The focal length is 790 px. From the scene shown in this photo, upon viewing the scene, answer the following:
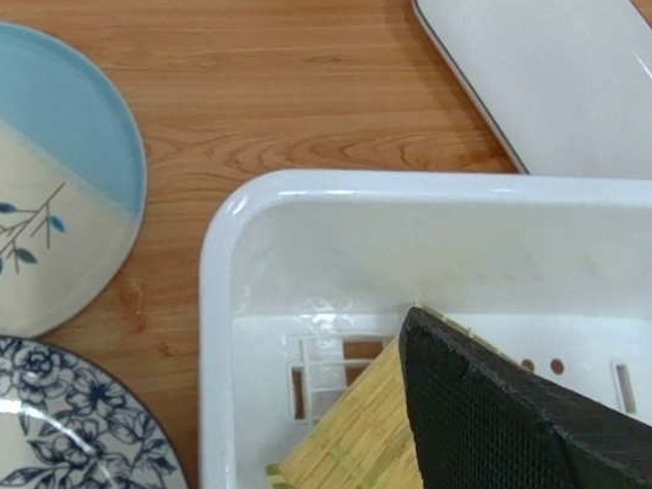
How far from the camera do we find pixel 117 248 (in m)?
0.441

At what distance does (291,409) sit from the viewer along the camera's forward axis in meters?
0.425

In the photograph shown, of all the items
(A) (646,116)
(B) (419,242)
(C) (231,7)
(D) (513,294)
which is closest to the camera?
(B) (419,242)

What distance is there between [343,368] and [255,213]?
0.543 feet

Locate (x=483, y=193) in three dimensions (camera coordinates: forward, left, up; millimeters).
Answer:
(331, -61, 21)

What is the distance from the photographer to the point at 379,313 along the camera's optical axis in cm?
45.4

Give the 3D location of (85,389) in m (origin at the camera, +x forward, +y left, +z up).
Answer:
(0.400, 0.127, -0.077)

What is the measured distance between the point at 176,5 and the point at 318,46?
0.328ft

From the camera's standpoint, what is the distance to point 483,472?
0.369ft

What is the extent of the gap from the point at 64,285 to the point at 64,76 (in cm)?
13.3

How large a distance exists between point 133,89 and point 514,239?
252mm

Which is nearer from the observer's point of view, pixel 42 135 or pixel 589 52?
pixel 42 135

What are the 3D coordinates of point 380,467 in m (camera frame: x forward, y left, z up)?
(0.412, -0.026, -0.114)

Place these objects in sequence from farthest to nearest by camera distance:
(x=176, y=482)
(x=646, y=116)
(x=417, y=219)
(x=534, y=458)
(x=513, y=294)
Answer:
(x=646, y=116) → (x=513, y=294) → (x=176, y=482) → (x=417, y=219) → (x=534, y=458)

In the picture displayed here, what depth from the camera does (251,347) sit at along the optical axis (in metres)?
0.429

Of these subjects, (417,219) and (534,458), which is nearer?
(534,458)

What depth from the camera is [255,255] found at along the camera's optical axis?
34.3cm

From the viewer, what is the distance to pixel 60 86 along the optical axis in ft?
1.513

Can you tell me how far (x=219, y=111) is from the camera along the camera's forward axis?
0.500 metres

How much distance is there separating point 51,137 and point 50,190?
0.034m

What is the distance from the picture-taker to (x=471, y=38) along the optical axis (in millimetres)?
559

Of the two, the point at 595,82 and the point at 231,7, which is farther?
the point at 595,82

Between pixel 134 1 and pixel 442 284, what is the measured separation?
273mm
